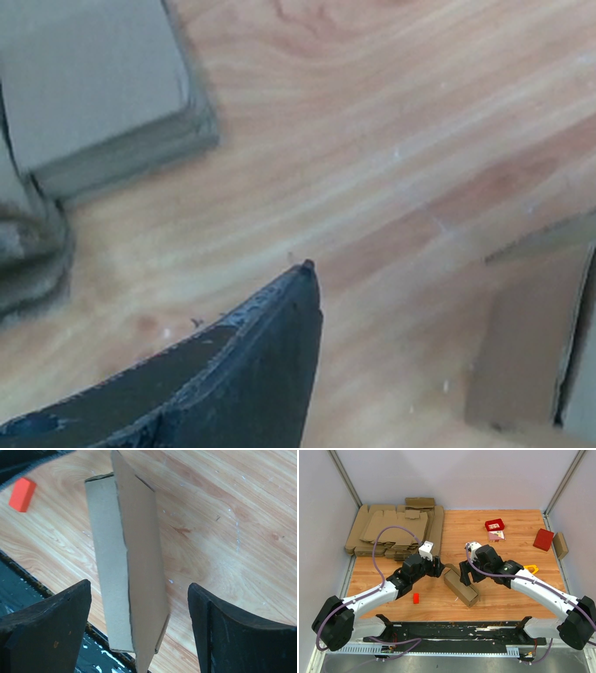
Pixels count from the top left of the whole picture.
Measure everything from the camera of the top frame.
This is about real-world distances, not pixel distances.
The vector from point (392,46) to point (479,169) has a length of 2.4 in.
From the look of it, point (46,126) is 9.9 in from the camera.
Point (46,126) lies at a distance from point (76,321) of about 2.6 in.
